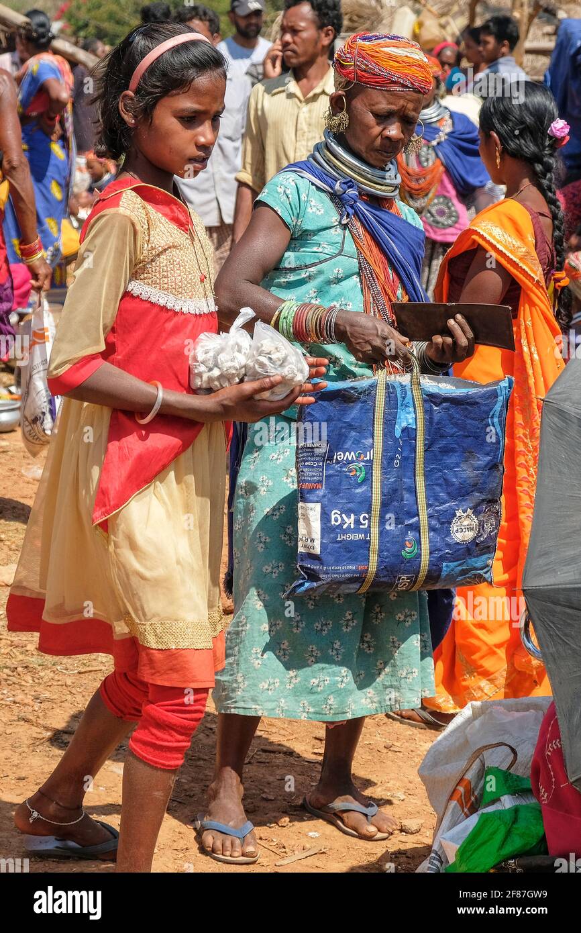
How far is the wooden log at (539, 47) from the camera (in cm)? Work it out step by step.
Endpoints: (524, 48), (554, 47)
Actual size ≈ 36.5 cm
Size in the image = √((554 - 524)² + (48 - 47)²) = 30 px
Focal length ≈ 1110 px
Distance from the camera = focal length · actual size / size in the image = 1110 · 36.5 / 30 = 1350.5 cm
